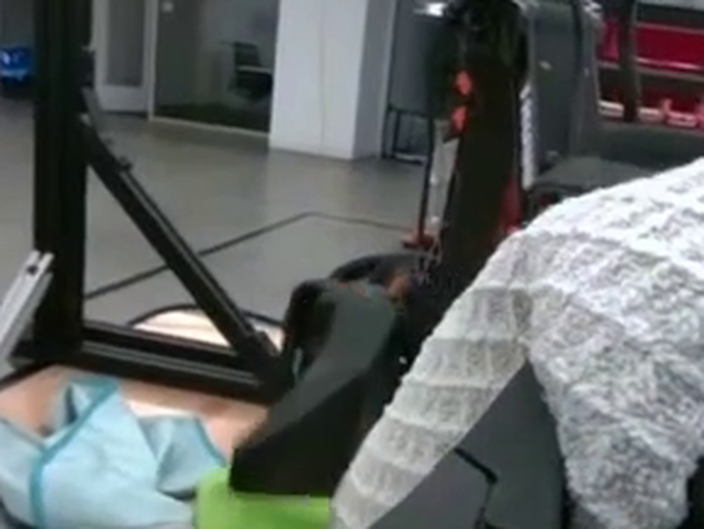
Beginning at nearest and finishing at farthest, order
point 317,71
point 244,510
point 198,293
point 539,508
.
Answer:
1. point 539,508
2. point 244,510
3. point 198,293
4. point 317,71

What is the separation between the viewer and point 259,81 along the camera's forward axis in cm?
564.5

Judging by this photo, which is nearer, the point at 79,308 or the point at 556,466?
the point at 556,466

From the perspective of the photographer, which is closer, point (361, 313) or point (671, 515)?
point (671, 515)

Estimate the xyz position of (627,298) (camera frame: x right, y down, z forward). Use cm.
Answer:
(2.9, 0.4, 8.1)

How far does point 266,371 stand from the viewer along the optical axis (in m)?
0.75

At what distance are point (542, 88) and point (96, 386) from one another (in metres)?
0.45

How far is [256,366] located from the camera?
0.75 metres

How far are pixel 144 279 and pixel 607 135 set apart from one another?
3.35m

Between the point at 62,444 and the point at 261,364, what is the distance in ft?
0.66

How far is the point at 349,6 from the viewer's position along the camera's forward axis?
5475 millimetres

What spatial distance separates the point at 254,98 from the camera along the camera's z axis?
223.16 inches

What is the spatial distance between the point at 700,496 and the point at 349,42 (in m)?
5.68

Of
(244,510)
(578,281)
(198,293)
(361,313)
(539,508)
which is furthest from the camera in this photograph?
(198,293)

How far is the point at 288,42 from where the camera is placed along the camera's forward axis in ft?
18.34

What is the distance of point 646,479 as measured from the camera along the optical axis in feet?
0.23

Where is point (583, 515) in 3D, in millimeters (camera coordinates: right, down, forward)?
(21, 23, 71)

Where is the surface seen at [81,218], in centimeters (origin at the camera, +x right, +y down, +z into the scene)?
(-24.1, -4.3, 78.0)

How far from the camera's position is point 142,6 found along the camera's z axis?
5613 millimetres

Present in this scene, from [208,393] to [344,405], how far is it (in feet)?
1.86

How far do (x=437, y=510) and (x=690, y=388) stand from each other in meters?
0.03

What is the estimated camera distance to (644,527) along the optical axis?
68 millimetres
